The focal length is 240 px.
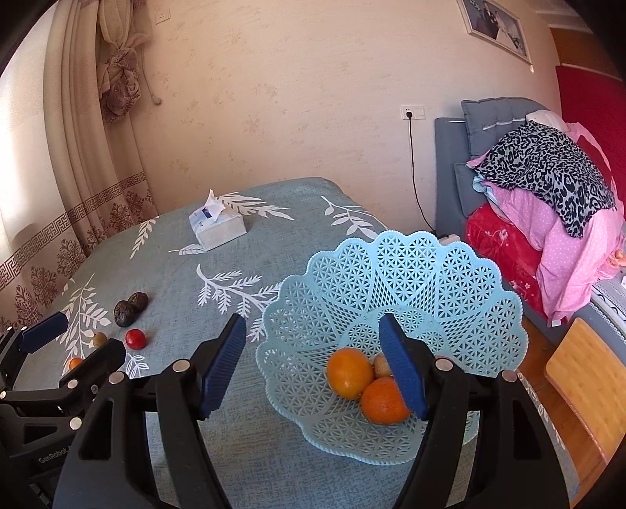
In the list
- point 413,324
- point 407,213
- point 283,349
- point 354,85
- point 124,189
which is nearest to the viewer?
point 283,349

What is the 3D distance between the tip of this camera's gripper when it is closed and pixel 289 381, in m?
0.07

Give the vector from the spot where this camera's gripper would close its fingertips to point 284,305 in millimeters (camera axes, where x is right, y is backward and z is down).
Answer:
(-25, -91, 9)

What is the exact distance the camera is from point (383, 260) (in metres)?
0.26

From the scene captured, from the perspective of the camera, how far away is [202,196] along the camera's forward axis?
1.16 meters

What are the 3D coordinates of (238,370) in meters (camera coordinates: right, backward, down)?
(-0.070, -0.212, 0.112)

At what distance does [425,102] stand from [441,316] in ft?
4.89

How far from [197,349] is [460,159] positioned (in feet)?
5.33

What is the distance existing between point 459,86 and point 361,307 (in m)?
1.77

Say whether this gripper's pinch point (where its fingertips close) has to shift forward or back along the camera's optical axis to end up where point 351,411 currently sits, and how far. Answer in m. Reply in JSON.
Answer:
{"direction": "forward", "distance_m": 0.025}

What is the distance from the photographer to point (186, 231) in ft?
1.69

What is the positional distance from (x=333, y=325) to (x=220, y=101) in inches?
47.21

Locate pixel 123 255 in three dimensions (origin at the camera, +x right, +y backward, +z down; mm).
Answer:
(-482, -483, -5)

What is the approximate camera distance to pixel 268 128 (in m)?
1.08

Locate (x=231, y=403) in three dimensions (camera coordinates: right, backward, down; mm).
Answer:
(-72, -180, 133)

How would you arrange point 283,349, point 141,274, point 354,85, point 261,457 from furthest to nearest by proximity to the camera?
point 354,85
point 141,274
point 283,349
point 261,457

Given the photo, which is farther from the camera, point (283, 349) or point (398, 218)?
point (398, 218)

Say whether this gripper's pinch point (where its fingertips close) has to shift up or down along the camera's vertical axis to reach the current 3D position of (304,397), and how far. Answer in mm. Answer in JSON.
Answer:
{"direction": "down", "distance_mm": 69}

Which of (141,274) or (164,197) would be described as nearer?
(141,274)

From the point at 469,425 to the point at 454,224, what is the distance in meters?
1.53

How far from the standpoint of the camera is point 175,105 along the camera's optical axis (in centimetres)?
89.7

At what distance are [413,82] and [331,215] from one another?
127.5 centimetres

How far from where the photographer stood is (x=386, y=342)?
103mm

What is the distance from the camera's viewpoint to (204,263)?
38.5cm

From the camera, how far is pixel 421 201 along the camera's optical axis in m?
1.47

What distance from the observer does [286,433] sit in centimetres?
15.2

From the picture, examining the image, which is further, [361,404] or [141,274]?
[141,274]
